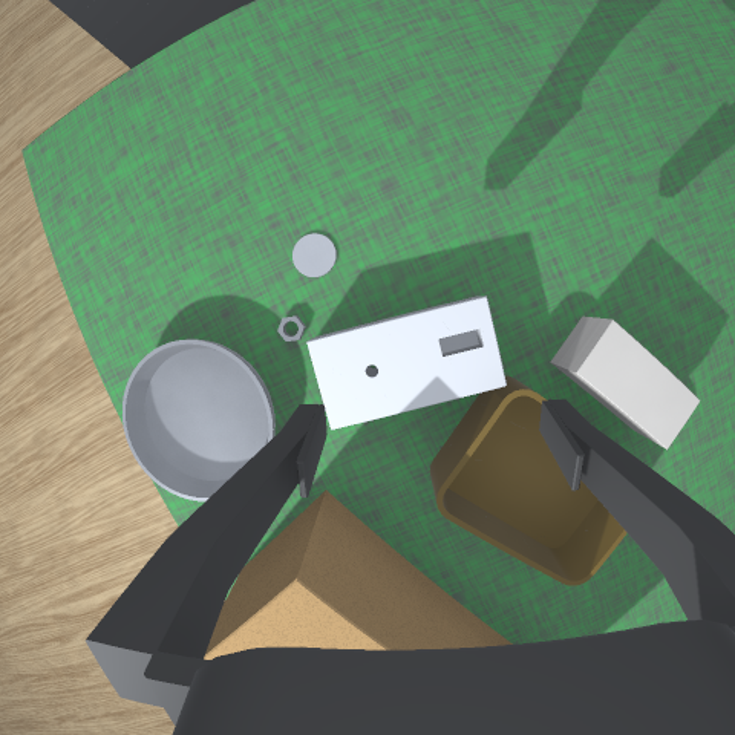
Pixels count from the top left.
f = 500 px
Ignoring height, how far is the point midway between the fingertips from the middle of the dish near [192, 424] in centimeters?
about 12.5 cm
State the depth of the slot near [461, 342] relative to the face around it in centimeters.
about 1.3 cm
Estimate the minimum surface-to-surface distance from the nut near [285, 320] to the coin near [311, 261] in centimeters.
about 2.2 cm
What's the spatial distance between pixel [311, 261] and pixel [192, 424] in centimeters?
about 11.7 cm
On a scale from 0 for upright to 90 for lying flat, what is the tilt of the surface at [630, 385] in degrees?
about 90°
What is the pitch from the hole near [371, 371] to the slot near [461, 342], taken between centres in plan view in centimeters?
about 4.5 cm
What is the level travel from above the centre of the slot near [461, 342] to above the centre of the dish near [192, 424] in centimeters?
about 14.8 cm
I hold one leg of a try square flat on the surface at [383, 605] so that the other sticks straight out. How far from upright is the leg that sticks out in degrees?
about 90°
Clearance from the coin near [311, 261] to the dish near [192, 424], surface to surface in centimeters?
about 5.5 cm
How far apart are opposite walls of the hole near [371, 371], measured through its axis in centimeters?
about 0.6 cm
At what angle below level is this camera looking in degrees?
about 82°
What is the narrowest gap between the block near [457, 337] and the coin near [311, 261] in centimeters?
about 3.1 cm
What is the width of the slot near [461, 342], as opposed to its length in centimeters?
about 0.9 cm
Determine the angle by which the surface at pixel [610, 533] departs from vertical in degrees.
about 1°
